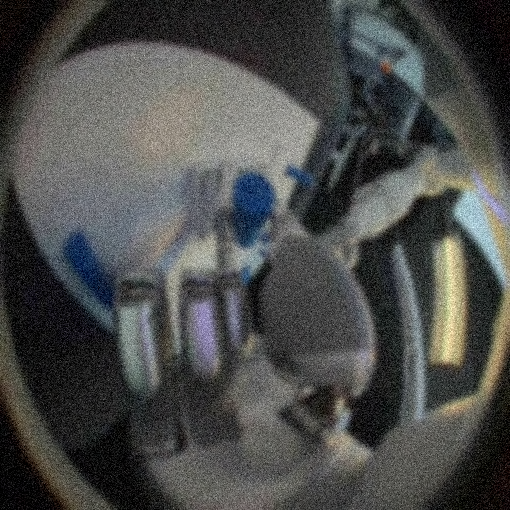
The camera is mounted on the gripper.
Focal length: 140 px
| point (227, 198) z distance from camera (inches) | 5 |
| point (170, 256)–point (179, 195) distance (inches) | 2 |
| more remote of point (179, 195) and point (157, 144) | point (179, 195) |
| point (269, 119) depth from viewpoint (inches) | 5 |
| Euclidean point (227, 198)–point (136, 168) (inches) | 3 |
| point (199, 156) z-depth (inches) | 4 |
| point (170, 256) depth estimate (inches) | 5 |
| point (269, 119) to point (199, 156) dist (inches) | 3 |
